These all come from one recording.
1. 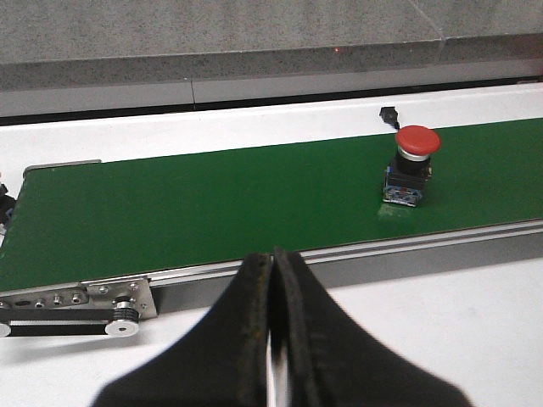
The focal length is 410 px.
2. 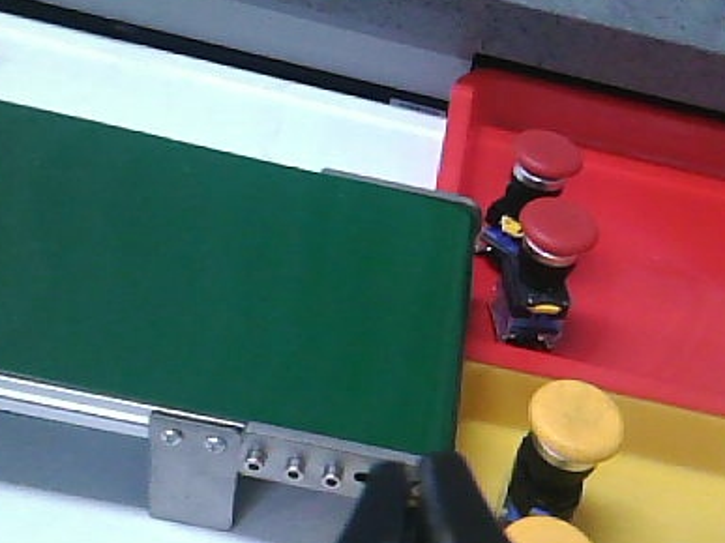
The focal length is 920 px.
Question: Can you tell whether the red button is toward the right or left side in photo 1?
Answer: Right

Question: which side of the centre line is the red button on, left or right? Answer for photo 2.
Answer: Right

